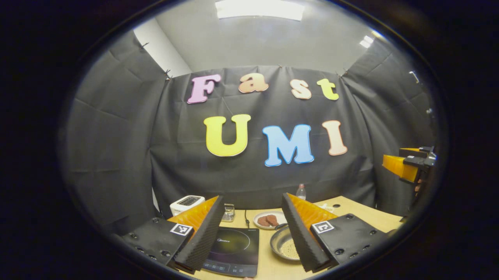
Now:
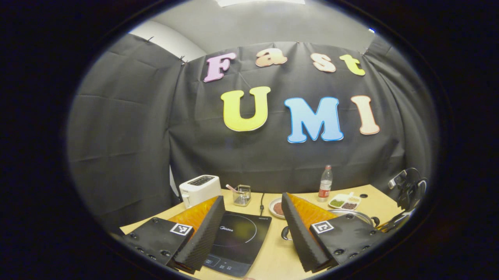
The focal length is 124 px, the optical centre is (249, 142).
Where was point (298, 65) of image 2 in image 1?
[278, 92]
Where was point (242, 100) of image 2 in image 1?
[224, 127]
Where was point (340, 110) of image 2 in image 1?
[311, 136]
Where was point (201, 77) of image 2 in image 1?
[185, 97]
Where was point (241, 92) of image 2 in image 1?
[223, 119]
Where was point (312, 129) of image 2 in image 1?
[286, 154]
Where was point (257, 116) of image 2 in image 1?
[238, 143]
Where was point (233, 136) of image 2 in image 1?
[215, 160]
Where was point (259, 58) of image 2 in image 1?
[242, 83]
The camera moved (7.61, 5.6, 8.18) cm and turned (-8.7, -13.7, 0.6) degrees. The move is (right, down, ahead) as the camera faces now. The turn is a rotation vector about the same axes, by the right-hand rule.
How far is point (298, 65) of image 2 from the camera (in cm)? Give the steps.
In image 1: (278, 92)
Lens distortion: too large to triangulate
Estimated depth ≈ 73.7 cm
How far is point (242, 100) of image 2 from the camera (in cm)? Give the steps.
In image 1: (224, 127)
Lens distortion: too large to triangulate
Estimated depth ≈ 83.7 cm
